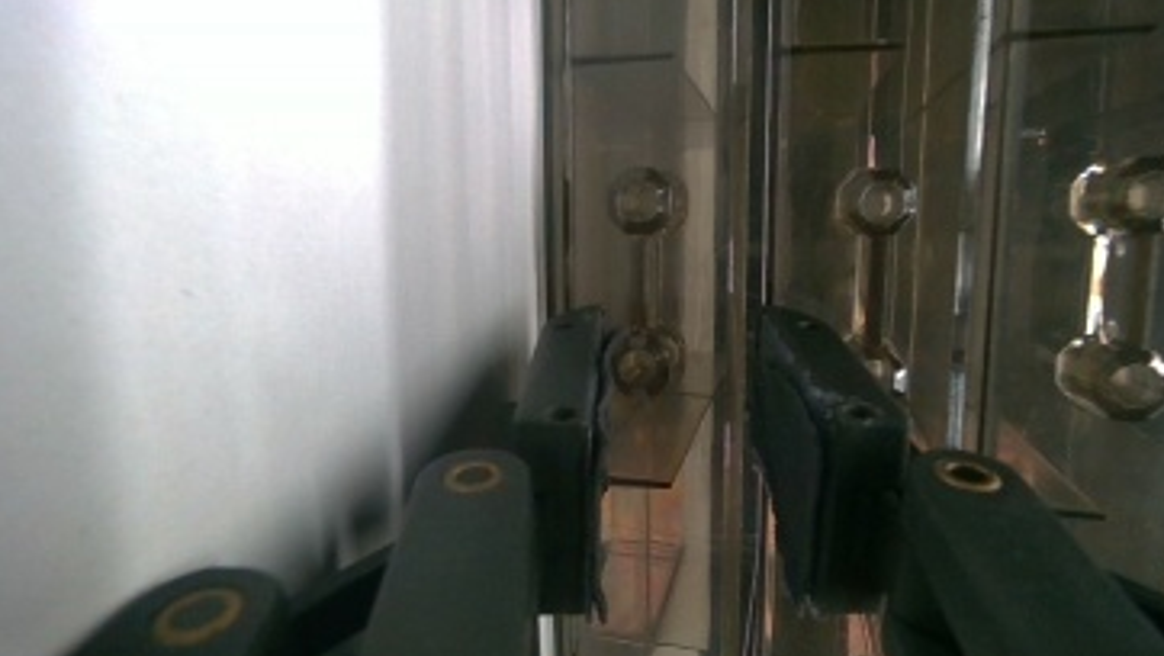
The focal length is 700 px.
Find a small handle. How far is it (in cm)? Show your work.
Position in the image: (1133, 200)
Endpoints: (1114, 419), (1137, 160)
Apparent size = √((1137 − 1114)² + (419 − 160)²) = 260 px
True size ≈ 3.2 cm
Distance = focal length × true size ÷ apparent size = 700 × 3.2 ÷ 260 = 8.6 cm
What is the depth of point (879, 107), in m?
0.10
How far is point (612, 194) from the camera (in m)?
0.10
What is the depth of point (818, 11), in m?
0.09
